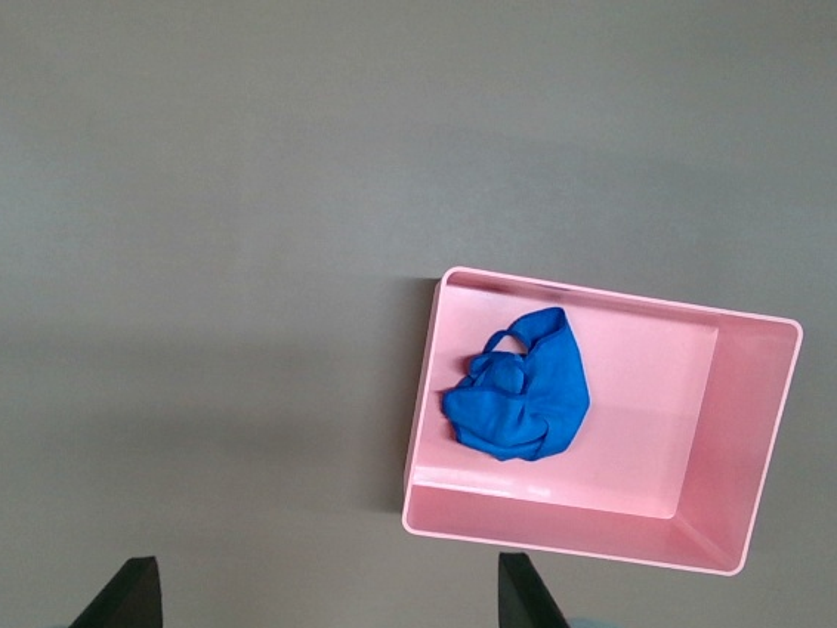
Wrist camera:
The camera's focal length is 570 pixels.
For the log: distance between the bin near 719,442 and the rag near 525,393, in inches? 8.1 in
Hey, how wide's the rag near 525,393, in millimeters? Roughly 148 mm.
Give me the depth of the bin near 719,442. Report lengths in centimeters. That's 57.3 cm.
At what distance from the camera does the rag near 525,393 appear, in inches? 22.2 in from the camera.
